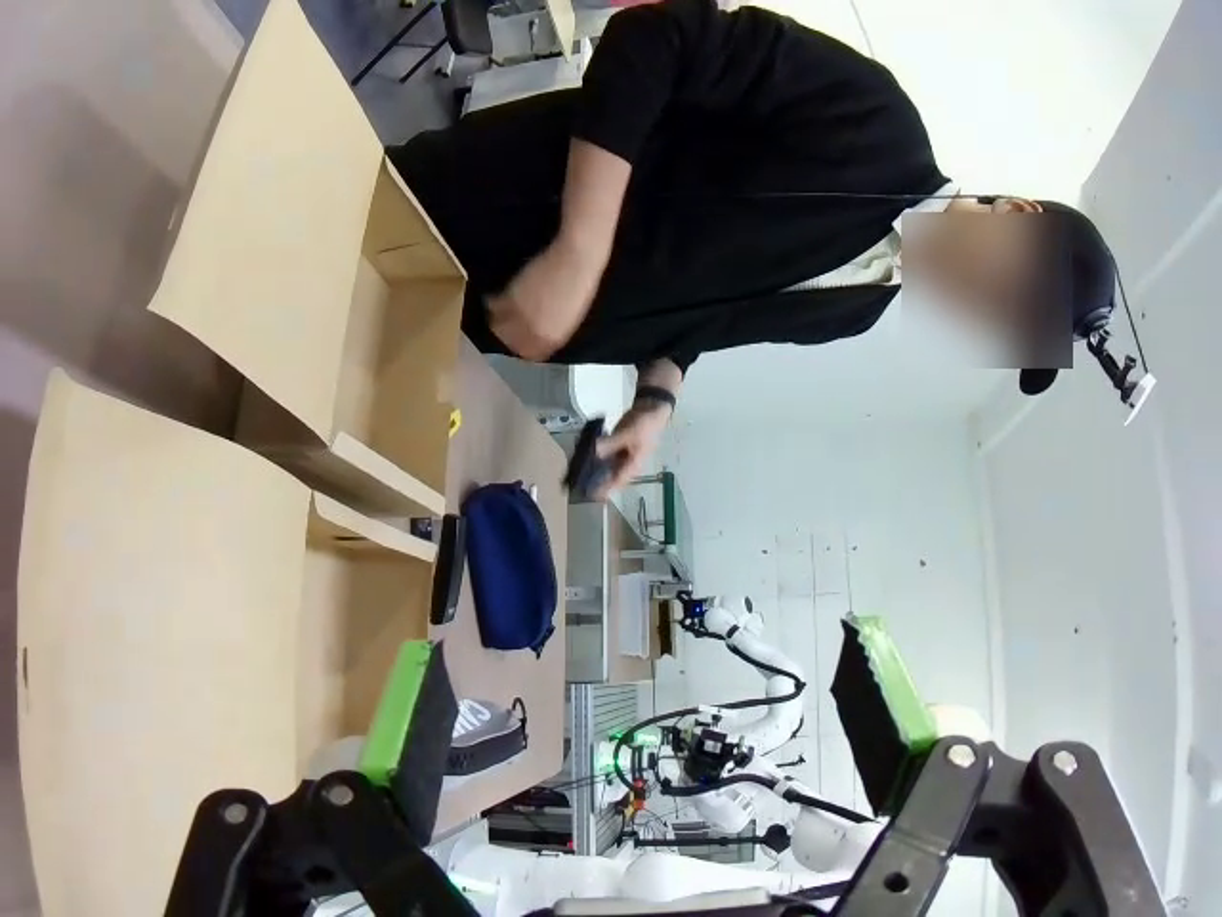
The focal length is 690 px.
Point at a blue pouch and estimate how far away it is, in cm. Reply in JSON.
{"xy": [510, 564], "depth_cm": 88.0}
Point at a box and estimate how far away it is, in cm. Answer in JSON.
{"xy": [312, 272], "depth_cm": 38.0}
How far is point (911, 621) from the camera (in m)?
3.117
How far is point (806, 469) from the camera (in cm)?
343.9
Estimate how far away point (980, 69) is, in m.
1.755
